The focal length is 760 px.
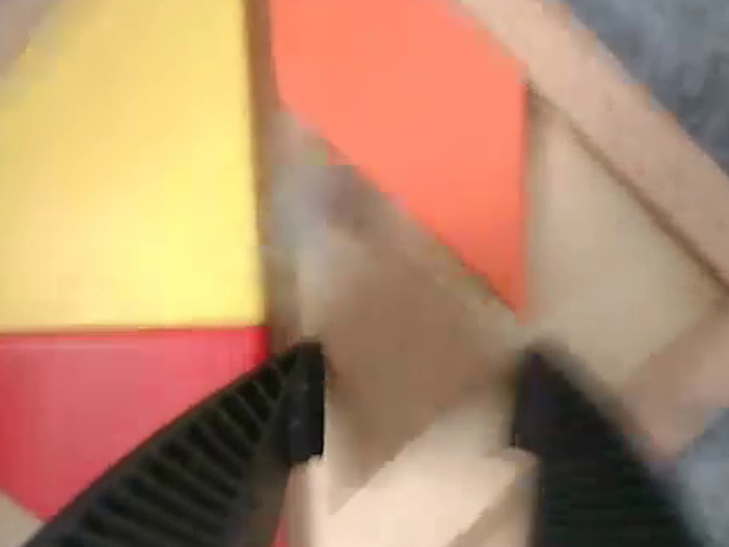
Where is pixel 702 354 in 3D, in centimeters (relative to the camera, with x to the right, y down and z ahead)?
(5.4, 1.3, 12.1)

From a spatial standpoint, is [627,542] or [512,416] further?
[512,416]

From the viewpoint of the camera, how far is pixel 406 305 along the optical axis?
12.2 centimetres

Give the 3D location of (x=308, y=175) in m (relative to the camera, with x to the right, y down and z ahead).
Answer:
(-0.009, -0.015, 0.116)

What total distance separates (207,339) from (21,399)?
0.103ft

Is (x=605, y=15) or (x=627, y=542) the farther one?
(x=605, y=15)

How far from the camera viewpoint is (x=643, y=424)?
4.88 inches

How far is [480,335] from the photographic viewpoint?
0.402 feet

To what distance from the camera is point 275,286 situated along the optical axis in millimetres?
120

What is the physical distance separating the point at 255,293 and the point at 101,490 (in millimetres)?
35

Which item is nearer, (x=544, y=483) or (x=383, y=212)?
(x=544, y=483)

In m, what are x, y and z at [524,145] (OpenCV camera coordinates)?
(0.024, -0.019, 0.115)

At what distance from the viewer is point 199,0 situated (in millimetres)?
104

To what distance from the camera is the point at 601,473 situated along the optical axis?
96 millimetres

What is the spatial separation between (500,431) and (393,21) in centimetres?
6.8

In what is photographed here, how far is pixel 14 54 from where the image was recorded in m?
0.107

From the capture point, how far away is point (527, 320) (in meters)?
0.122

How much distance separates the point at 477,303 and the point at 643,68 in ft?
0.143

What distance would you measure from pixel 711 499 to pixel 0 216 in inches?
4.84

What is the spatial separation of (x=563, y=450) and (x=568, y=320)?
0.027 metres

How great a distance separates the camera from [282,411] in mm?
110
